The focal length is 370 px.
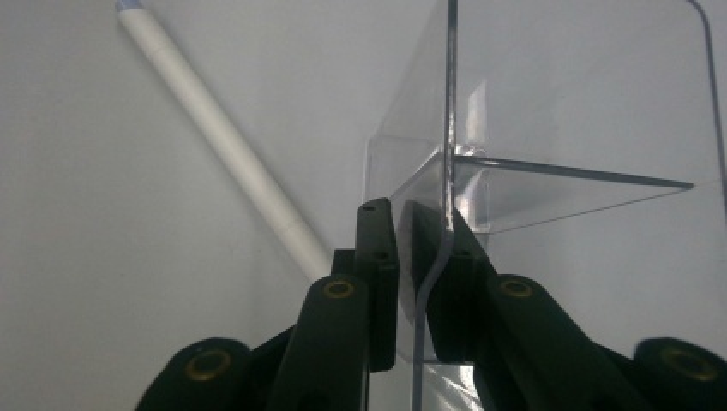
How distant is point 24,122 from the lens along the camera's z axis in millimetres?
150

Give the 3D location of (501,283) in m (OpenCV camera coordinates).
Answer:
(0.027, 0.015, 0.072)

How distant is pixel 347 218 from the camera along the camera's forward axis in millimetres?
168

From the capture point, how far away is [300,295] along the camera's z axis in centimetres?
15.9

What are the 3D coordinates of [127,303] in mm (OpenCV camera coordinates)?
(-92, 39, 145)

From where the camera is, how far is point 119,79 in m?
0.159

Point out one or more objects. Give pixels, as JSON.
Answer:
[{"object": "thin clear wall", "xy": [448, 129]}]

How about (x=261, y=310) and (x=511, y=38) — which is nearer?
(x=261, y=310)

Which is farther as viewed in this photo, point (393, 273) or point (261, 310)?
point (261, 310)

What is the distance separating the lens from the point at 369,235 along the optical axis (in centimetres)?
8.6

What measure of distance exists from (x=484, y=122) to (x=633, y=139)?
0.090m

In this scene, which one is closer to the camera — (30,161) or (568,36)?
(30,161)

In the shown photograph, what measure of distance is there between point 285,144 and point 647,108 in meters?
0.204

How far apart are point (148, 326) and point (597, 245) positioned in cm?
21.1

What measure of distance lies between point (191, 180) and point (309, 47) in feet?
0.274

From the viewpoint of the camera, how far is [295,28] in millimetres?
179

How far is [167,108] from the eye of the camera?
0.161m

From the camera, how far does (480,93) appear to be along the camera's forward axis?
193 millimetres
